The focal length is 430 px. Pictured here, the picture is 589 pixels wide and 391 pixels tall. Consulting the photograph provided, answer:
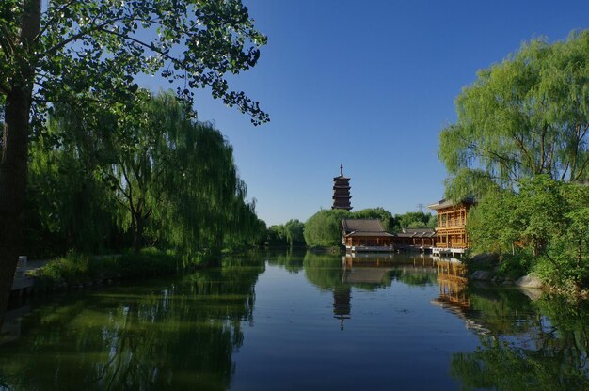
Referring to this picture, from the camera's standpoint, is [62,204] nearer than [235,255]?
Yes

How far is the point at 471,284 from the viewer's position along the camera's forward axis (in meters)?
14.9

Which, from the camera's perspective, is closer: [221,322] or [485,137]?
[221,322]

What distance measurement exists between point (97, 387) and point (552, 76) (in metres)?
16.4

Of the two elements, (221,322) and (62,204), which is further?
(62,204)

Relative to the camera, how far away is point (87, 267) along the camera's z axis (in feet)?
41.5

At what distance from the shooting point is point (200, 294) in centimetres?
1171

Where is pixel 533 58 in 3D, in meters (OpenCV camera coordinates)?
(9.12, -5.23, 16.58)

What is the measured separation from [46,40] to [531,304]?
1086 cm

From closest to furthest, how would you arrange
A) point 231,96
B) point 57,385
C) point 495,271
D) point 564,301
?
point 231,96, point 57,385, point 564,301, point 495,271

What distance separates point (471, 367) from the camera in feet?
18.1

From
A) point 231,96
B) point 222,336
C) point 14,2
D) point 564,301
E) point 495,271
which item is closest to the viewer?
point 14,2

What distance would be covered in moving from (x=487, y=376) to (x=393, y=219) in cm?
6374

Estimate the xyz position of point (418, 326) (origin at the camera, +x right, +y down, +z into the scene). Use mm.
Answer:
(2276, 2415, 7980)

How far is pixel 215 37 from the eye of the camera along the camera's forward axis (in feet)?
11.3

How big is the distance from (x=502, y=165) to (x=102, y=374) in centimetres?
1604

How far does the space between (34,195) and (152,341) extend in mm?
6193

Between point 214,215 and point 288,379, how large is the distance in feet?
40.5

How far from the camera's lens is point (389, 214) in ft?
221

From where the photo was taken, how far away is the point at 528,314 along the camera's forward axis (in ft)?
29.3

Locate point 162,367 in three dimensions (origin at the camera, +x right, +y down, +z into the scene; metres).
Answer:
(-1.66, 2.16, 5.45)

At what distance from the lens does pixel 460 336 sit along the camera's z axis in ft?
23.6

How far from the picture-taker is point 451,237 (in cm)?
3631
